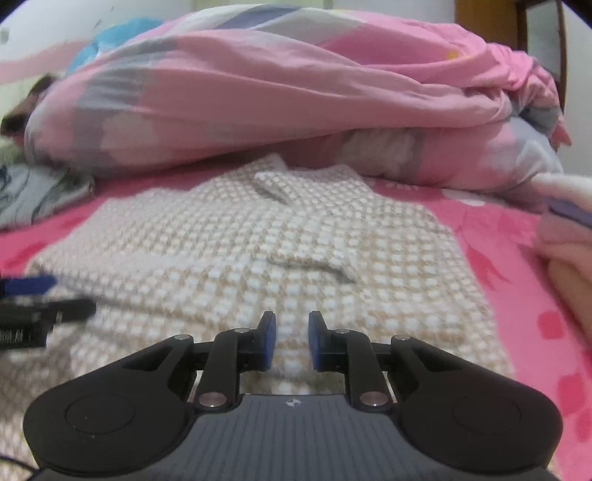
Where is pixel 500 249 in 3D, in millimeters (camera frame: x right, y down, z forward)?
(252, -3, 266)

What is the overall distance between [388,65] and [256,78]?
6.59 inches

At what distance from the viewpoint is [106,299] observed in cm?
15.6

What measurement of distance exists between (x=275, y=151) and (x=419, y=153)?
21.9cm

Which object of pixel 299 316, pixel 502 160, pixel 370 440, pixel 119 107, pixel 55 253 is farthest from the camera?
pixel 502 160

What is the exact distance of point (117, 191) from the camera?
1.224 ft

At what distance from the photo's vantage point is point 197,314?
5.76 inches

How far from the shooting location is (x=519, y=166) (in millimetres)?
343

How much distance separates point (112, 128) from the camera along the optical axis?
0.309 meters

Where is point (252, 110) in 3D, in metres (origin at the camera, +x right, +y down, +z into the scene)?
(-0.047, -0.166, 0.292)

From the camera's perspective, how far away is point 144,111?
289 millimetres

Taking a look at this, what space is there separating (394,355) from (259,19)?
0.361m

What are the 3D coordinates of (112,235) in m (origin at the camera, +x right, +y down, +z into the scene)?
(-0.172, -0.016, 0.223)

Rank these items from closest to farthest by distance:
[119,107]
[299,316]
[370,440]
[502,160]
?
[370,440] < [299,316] < [119,107] < [502,160]

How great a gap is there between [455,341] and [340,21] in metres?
0.346

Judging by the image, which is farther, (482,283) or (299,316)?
(482,283)

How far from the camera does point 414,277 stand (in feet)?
0.602

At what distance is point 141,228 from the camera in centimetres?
23.3

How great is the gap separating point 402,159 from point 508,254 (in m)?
0.209

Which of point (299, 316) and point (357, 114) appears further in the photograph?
point (357, 114)

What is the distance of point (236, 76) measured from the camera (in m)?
0.254

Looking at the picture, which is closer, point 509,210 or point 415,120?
point 415,120

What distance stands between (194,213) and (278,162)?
15.3cm
